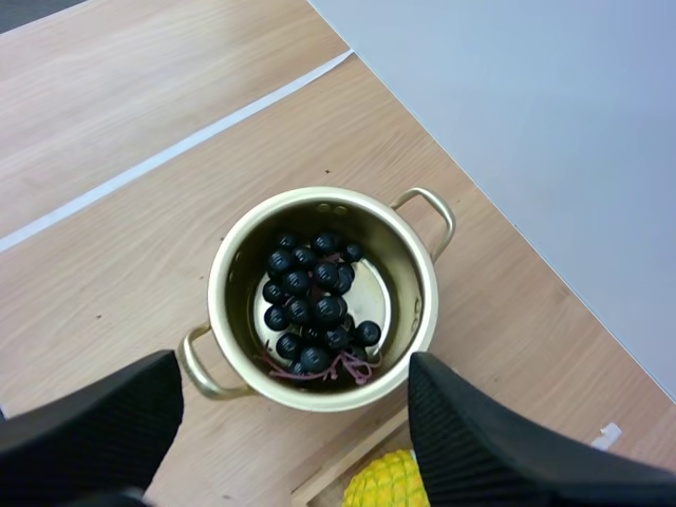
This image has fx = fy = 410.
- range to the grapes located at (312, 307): 30.3cm.
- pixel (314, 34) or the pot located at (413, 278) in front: The pot located at (413, 278).
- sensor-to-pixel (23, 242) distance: 35.8cm.
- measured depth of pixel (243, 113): 42.1cm.
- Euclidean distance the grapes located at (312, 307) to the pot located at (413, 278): 8.3cm.
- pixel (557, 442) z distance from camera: 6.7cm.
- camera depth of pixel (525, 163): 34.7cm.
